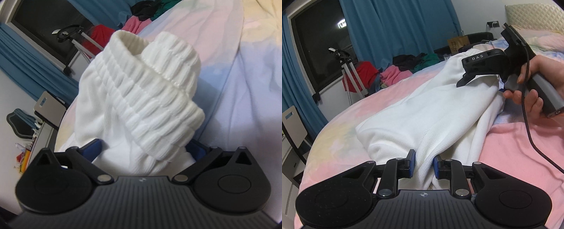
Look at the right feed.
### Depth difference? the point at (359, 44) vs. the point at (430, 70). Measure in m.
Around 0.55 metres.

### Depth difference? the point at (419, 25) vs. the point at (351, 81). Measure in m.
Around 0.36 metres.

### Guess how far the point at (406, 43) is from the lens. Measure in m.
Around 1.43 metres.

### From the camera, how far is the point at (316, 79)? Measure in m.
Around 1.28 metres.

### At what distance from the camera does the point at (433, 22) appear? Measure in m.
Around 1.37 metres.

